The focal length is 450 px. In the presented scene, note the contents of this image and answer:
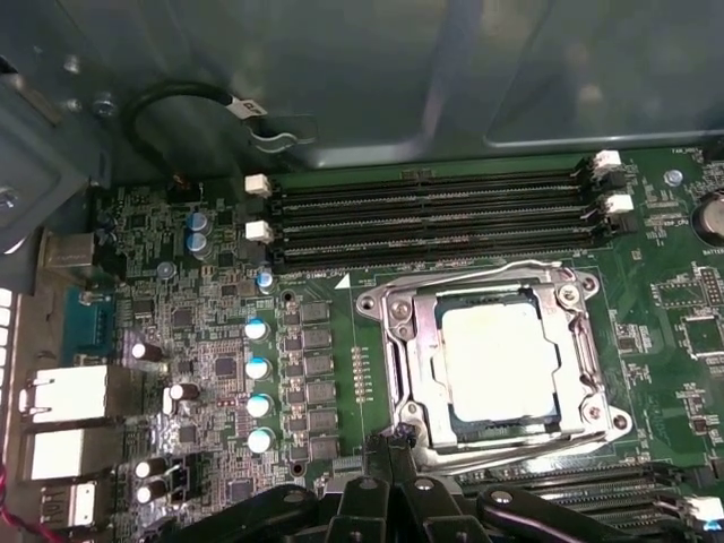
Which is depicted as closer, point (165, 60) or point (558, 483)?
point (165, 60)

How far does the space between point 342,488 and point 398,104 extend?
13.1 centimetres

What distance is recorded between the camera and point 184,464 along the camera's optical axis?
15.7 cm

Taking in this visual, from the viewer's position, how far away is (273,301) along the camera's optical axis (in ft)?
0.605

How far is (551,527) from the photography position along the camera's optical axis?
0.313 ft

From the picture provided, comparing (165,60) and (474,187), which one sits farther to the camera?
(474,187)

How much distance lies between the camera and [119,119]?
15.1 cm

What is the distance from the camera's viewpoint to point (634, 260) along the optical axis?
194 mm

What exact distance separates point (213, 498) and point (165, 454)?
0.96 inches

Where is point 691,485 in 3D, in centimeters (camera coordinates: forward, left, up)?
(15.6, -11.6, -7.3)

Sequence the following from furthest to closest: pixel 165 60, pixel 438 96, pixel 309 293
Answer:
pixel 309 293, pixel 438 96, pixel 165 60

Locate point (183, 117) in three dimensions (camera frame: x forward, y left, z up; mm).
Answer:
(158, 63, 57)

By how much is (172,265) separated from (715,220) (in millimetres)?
235

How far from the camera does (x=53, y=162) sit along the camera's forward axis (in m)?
0.129

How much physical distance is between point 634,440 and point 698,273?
0.262 ft

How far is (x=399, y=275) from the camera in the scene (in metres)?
0.188

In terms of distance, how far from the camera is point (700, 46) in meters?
0.150

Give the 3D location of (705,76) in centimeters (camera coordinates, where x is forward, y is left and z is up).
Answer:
(16.5, -12.8, 7.5)

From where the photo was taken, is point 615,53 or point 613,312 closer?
point 615,53

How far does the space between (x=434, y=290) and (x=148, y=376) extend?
11.9 cm

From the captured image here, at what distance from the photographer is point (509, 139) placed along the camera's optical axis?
0.641 feet

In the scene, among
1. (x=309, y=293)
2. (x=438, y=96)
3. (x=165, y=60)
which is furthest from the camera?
(x=309, y=293)

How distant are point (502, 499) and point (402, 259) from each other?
0.344 feet
